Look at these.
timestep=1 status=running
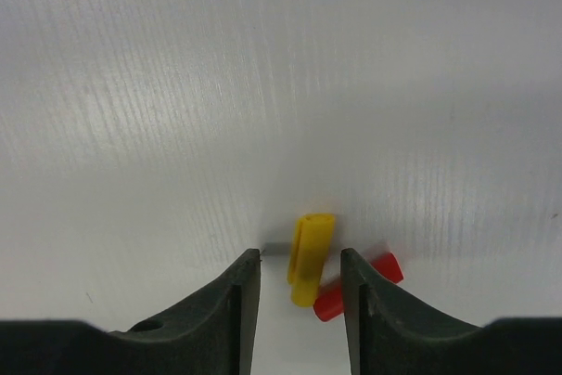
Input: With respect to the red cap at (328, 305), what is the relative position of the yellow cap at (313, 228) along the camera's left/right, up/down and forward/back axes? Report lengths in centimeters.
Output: 0.7 cm left / 3.3 cm up / 1.4 cm back.
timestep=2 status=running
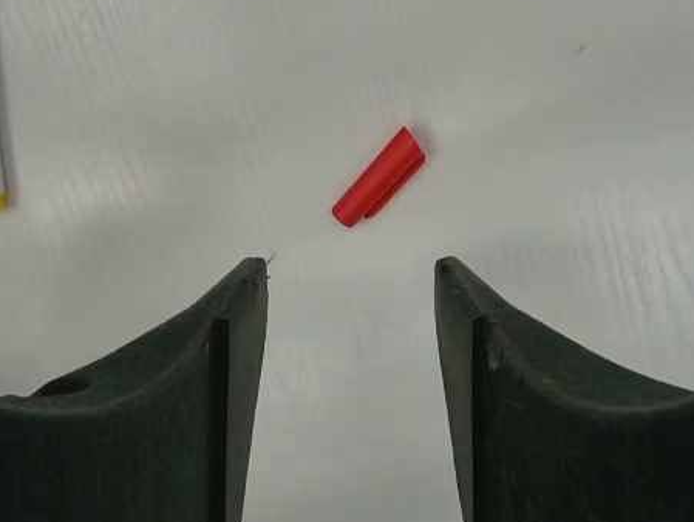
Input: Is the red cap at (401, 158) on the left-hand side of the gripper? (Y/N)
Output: N.
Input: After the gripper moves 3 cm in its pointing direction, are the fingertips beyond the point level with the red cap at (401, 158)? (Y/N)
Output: N.
